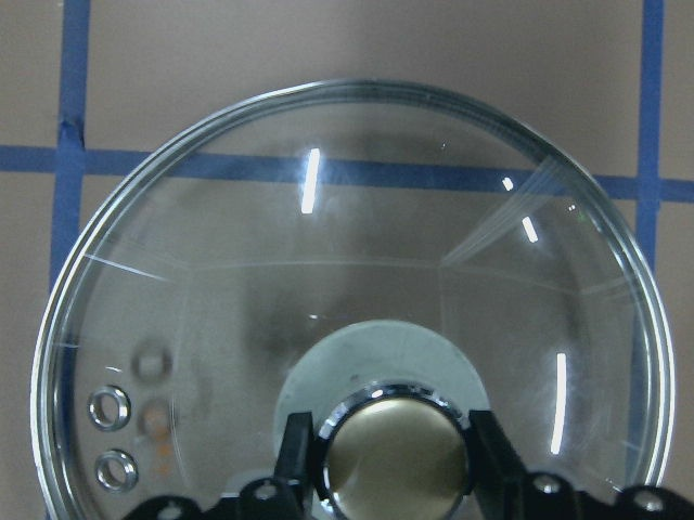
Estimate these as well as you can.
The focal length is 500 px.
depth reading for the knob at (396, 449) - 0.14m
